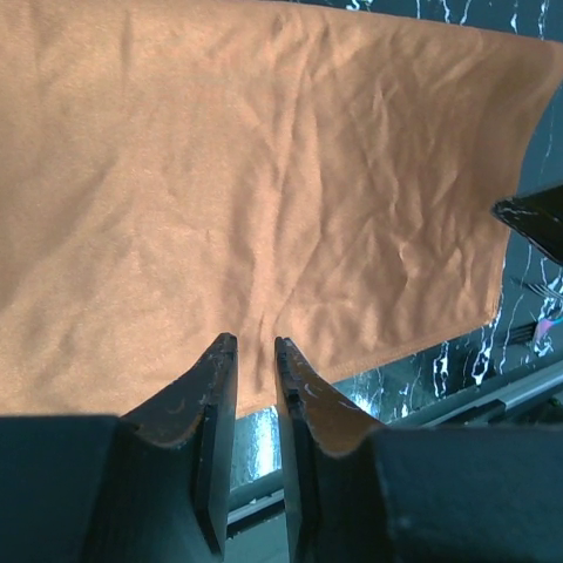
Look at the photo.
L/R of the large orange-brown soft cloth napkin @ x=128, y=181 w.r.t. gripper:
left
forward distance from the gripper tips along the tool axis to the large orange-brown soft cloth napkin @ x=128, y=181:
10cm
